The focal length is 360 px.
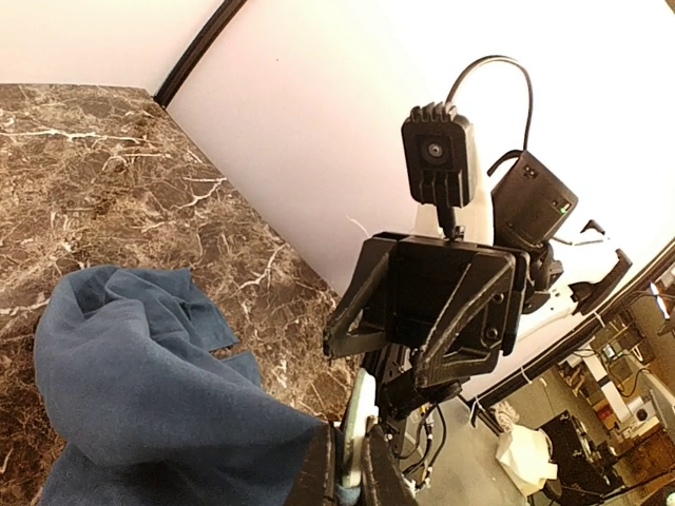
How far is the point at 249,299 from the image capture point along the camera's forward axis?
49.0 centimetres

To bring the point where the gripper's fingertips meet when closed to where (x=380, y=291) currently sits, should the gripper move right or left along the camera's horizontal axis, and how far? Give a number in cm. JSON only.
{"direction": "right", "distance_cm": 2.4}

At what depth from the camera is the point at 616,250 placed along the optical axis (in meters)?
0.392

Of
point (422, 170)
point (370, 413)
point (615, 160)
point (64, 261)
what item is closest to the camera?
point (370, 413)

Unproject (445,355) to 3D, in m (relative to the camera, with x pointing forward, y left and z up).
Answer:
(0.168, -0.056, -0.052)

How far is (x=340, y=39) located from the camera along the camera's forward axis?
59.8 cm

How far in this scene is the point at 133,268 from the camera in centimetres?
37.2

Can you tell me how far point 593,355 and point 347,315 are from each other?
2.422 feet

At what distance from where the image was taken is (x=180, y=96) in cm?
72.8

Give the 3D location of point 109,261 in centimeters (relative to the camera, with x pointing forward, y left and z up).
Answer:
(34.9, 24.7, -1.2)

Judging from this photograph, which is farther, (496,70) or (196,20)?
(196,20)

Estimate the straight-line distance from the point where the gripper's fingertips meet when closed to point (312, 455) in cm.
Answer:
2.3

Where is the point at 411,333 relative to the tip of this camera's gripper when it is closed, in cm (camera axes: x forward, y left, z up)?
(12.4, -4.7, 0.3)

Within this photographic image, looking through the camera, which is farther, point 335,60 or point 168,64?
point 168,64

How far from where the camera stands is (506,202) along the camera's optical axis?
0.244 metres

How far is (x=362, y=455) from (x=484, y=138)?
0.620 m

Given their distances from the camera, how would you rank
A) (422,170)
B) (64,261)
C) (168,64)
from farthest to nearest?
(168,64) > (64,261) > (422,170)

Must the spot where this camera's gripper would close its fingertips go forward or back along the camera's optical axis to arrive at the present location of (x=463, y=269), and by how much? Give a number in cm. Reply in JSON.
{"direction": "forward", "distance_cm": 9.9}

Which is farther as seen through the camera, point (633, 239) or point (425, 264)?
point (633, 239)

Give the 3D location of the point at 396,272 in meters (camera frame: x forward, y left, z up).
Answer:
(0.211, -0.037, -0.013)

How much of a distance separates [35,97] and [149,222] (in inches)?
11.50

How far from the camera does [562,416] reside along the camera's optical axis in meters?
3.096

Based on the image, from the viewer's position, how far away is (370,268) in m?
0.189

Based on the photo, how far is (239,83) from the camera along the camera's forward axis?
0.680m

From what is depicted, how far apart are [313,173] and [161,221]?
322 millimetres

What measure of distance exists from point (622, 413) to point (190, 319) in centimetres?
81.3

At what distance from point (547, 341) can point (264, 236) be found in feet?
2.036
